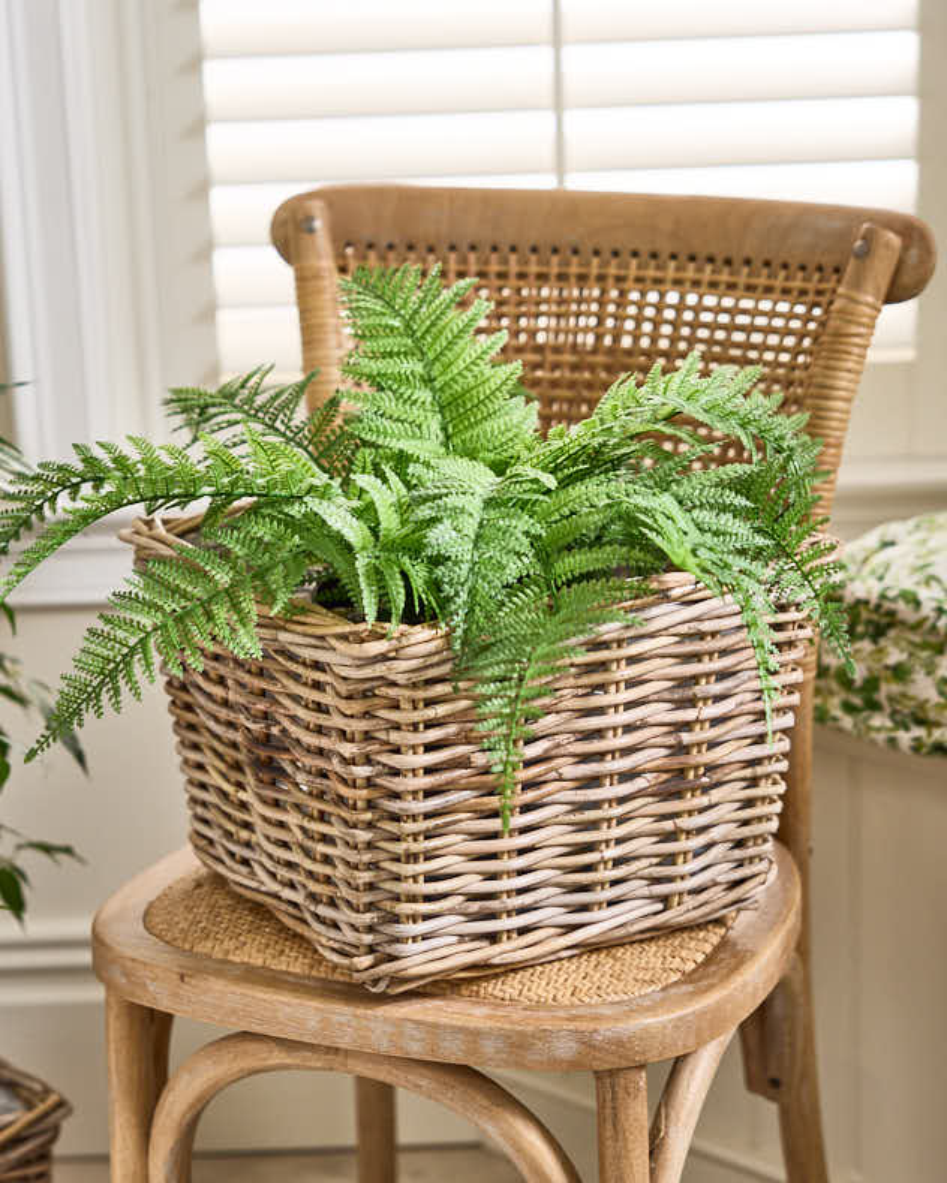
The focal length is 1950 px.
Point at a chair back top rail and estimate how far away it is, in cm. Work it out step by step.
Position in the image: (613, 225)
Edge pixels: (276, 211), (932, 243)
Size in the image = √((932 - 276)² + (243 - 211)²) = 657 px
True size ≈ 49.3 cm
Depth = focal length × true size / size in the image = 1950 × 49.3 / 657 = 146.3 cm
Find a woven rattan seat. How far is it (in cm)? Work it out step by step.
Position in the image: (288, 951)
Edge pixels: (149, 924), (693, 969)
Size in the image = √((693 - 149)² + (969 - 924)²) = 546 px
True size ≈ 31.7 cm
Depth = focal length × true size / size in the image = 1950 × 31.7 / 546 = 113.2 cm
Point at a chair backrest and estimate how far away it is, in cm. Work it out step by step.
Position in the image: (628, 285)
Edge pixels: (273, 240), (920, 289)
Size in the image = √((920 - 273)² + (289 - 240)²) = 649 px
True size ≈ 48.5 cm
Depth = focal length × true size / size in the image = 1950 × 48.5 / 649 = 145.7 cm
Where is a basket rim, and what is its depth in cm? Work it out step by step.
Position in the image: (334, 623)
Edge pixels: (137, 557), (802, 617)
Size in the image = √((802 - 137)² + (617 - 557)²) = 668 px
True size ≈ 36.2 cm
Depth = focal length × true size / size in the image = 1950 × 36.2 / 668 = 105.7 cm
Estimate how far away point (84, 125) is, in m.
1.661
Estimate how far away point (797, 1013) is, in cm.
140.4
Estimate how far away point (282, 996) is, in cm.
109.9
